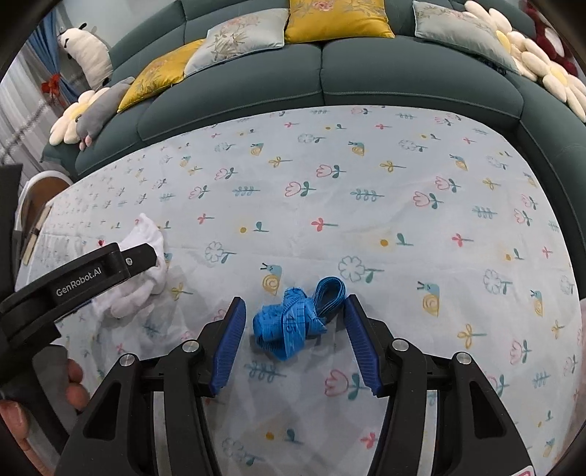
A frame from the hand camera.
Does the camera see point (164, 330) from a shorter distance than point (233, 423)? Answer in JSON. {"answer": false}
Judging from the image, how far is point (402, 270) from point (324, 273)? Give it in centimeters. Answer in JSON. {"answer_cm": 4.7}
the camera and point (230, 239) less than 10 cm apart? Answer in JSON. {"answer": false}
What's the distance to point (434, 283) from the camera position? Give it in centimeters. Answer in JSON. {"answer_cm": 11.4}
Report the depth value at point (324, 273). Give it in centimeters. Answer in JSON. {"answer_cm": 13.3}
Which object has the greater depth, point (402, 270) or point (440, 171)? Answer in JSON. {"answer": "point (440, 171)"}
